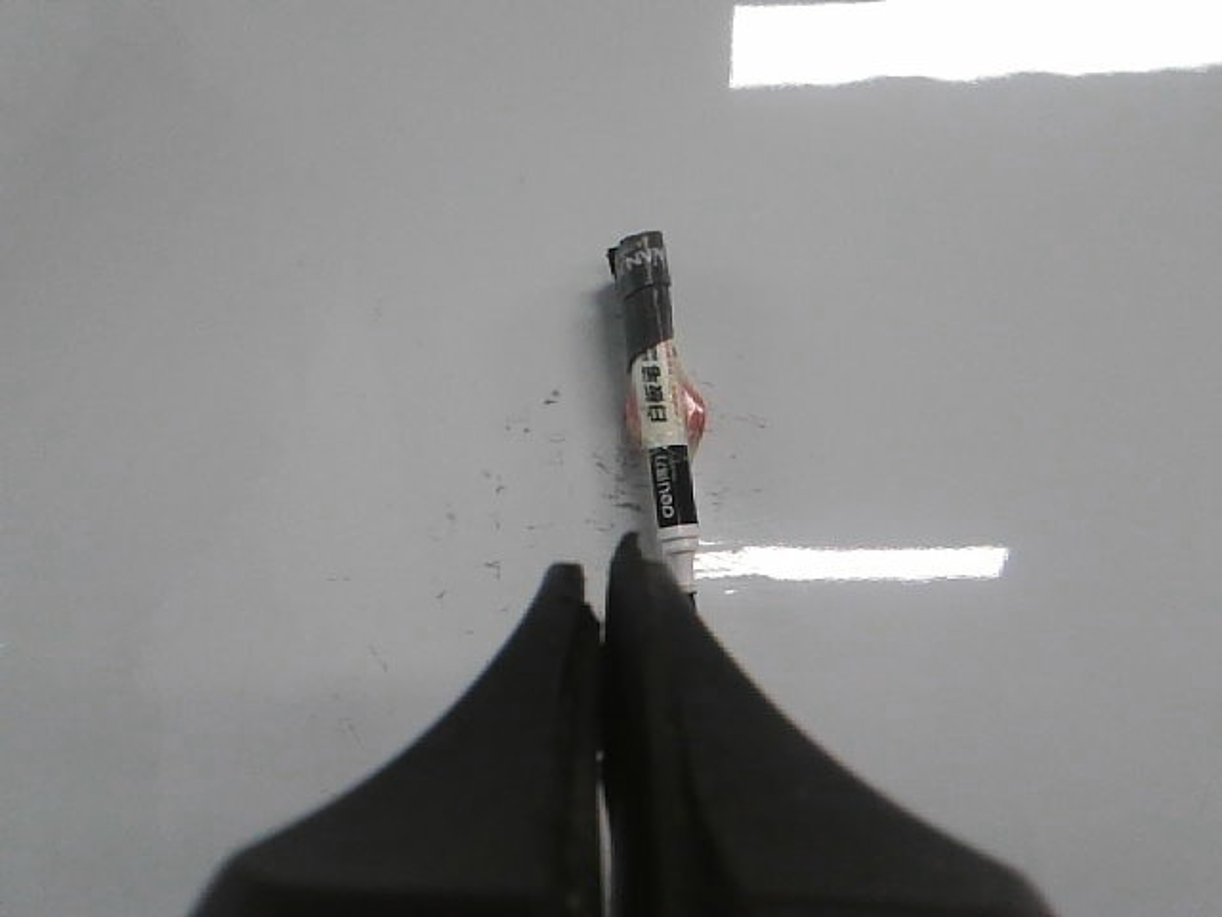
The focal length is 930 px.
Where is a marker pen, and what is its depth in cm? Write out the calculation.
Position in the image: (663, 402)
Edge pixels: (628, 417), (704, 407)
Apparent size = √((704 − 628)² + (417 − 407)²) = 77 px
Actual size ≈ 2.9 cm
Depth = focal length × actual size / apparent size = 930 × 2.9 / 77 = 35.0 cm
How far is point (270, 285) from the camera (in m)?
0.362
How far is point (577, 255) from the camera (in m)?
0.365
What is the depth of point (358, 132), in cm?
37.4
